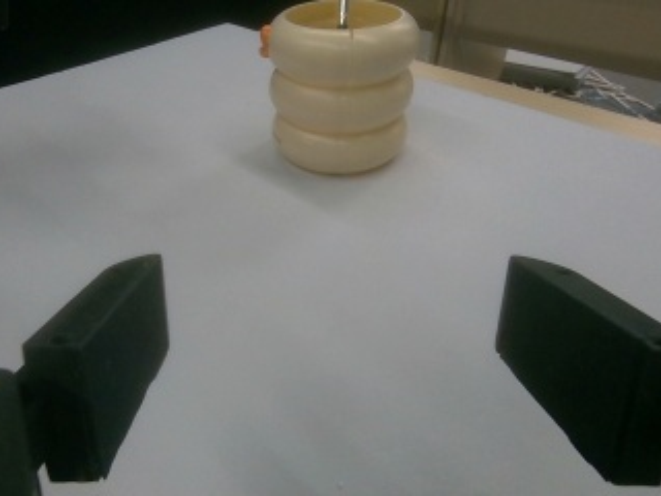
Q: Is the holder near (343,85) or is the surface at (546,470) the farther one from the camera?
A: holder near (343,85)
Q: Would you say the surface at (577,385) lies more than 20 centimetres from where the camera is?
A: No.
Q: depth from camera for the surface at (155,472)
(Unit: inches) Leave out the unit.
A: 6.6
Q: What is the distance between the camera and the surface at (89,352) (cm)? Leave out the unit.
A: 6.3
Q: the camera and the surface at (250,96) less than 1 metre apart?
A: Yes.
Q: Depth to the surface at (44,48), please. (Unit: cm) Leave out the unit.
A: 62.3
